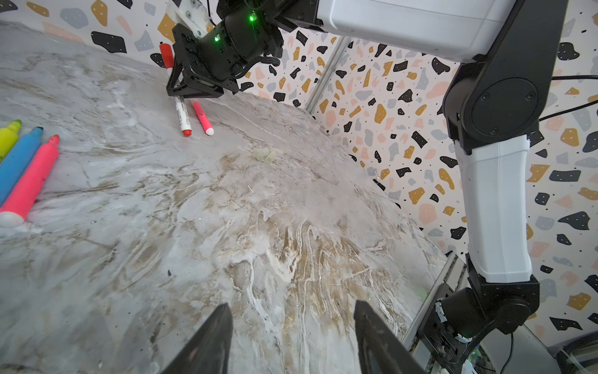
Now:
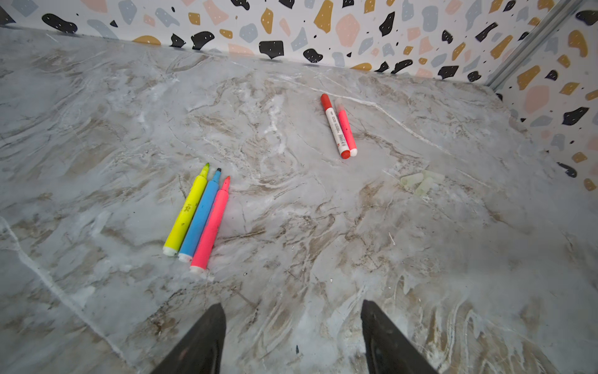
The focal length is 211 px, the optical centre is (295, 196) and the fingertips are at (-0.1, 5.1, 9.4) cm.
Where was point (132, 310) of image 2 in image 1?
out of view
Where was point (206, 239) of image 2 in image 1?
[24, 190]
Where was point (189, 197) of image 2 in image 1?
out of view
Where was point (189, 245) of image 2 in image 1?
out of view
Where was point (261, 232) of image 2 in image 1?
[112, 186]
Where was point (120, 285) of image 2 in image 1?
out of view
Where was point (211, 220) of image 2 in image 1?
[30, 172]
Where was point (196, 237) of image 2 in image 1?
[4, 187]
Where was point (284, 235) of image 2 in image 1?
[143, 188]
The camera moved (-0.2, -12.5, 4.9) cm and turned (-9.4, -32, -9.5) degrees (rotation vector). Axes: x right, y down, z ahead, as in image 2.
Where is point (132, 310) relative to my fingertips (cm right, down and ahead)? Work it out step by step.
Same point in image 1: out of view, so can't triangulate
Depth ~ 20.7 cm
Right of the camera ~ -16.1 cm
Down from the camera ~ 10.4 cm
From the fingertips = (right, down, depth) - fingertips = (-16.1, 10.4, 20.7) - (-0.1, 5.1, 9.4) = (-16.0, 5.3, 11.3) cm
Would the fingertips close on that exact spot? no
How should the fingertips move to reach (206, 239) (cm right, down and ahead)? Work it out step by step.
Same point in image 1: (24, 190)
Lens distortion: small
With the camera's turn undone = (24, 190) rotated by (9.4, 32, 9.5) degrees = (220, 140)
Parallax in y = 140 - 239 = -99 px
Pixels from centre = 140 - 196 = -56 px
Depth = (focal length * move down - pixels from centre * move ahead) / parallax = (211 * (-12.5) - (-56) * 4.9) / (-99) = (-2637.5 - (-274.4)) / (-99) = -2363.1 / (-99) = 23.9 cm
Right of the camera ~ -10.1 cm
Down from the camera ~ 4.6 cm
From the fingertips = (right, down, depth) - fingertips = (-10.1, 4.6, 23.9) - (-0.1, 5.1, 9.4) = (-10.0, -0.5, 14.5) cm
Would the fingertips close on that exact spot? no
